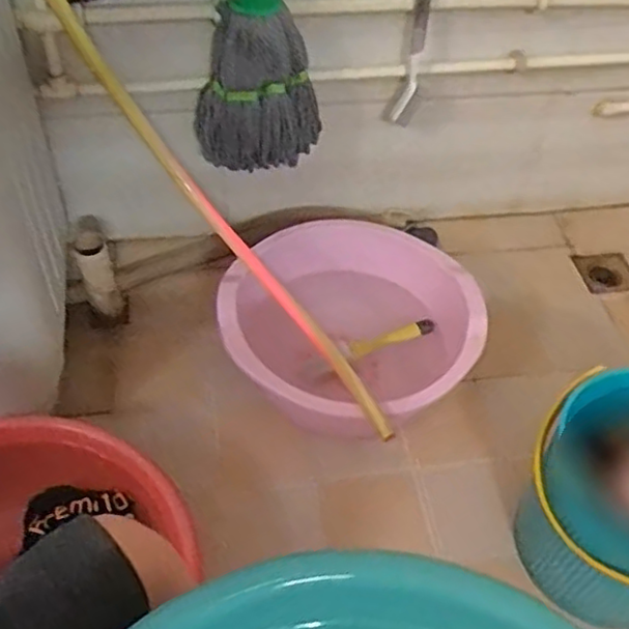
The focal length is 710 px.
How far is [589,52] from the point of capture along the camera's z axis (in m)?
1.23

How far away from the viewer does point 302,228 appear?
1.16m

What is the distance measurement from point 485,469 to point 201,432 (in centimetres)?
46.3

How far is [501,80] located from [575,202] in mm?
404

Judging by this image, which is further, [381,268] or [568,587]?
[381,268]

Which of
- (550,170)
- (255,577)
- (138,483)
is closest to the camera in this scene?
(255,577)

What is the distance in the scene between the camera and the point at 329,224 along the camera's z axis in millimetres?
1166

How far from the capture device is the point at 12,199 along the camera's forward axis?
0.86 m

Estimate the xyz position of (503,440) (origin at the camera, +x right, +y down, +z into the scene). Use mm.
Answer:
(314, 210, 1194)

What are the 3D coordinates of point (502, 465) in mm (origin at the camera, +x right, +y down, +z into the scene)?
(308, 248, 1180)

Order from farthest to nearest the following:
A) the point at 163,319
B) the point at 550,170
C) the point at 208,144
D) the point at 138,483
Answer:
1. the point at 550,170
2. the point at 163,319
3. the point at 208,144
4. the point at 138,483

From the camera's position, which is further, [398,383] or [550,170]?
[550,170]

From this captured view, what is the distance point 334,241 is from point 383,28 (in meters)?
0.34

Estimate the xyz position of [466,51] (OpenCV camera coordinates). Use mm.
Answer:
(246, -425, 1143)

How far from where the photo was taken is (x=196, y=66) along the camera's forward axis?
1.06 m

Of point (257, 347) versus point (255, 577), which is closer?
point (255, 577)

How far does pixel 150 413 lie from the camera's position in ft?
3.72

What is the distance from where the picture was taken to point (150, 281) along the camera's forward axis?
4.185 feet

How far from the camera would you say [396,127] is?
4.044 ft

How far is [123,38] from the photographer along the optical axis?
3.284ft

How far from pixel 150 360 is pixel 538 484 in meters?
0.64

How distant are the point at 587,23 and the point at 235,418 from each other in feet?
2.87

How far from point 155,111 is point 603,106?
2.687 feet
